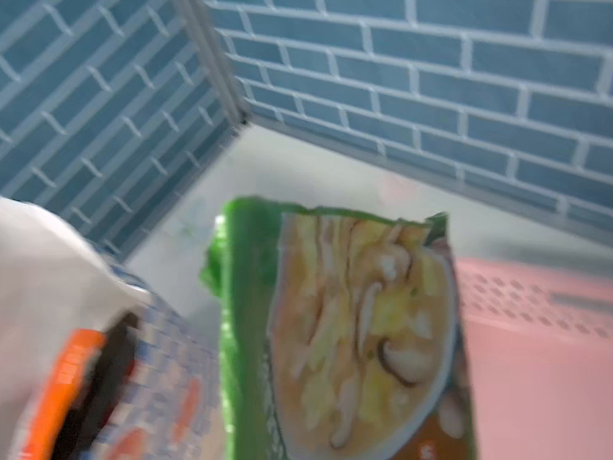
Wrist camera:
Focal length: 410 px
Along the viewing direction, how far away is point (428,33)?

It's 0.478 m away.

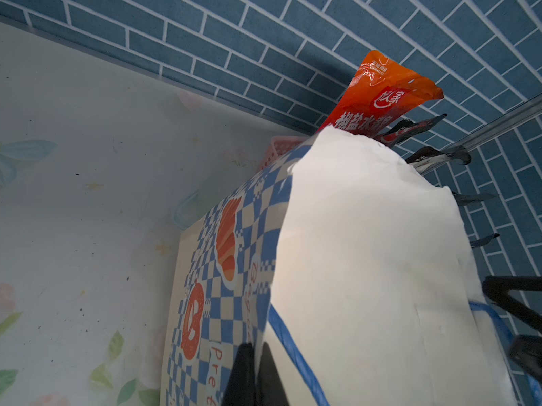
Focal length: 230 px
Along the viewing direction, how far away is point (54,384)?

It's 0.233 m away.

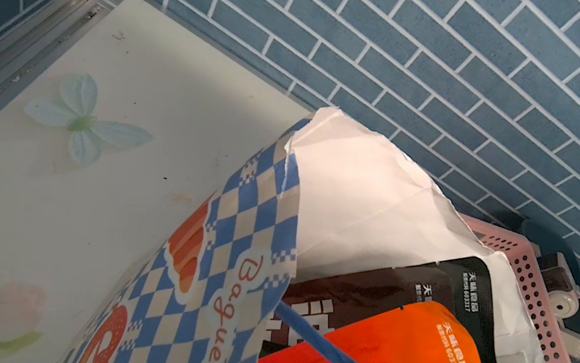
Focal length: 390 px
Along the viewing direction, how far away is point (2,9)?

It's 0.509 m away.

